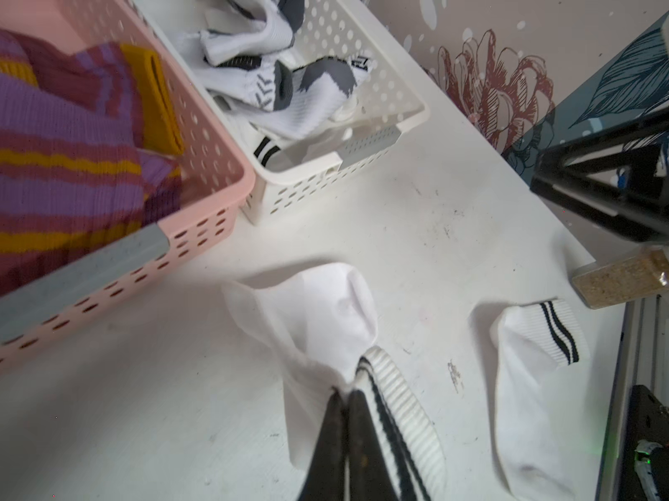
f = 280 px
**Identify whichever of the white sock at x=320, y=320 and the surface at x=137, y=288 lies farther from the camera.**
the white sock at x=320, y=320

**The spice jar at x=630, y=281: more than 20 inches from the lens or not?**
no

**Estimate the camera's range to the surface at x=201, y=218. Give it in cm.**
15.9 centimeters

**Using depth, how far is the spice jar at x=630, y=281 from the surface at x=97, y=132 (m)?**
0.571 meters

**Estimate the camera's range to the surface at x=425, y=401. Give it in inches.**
10.0 inches

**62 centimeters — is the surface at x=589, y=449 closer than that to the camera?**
yes

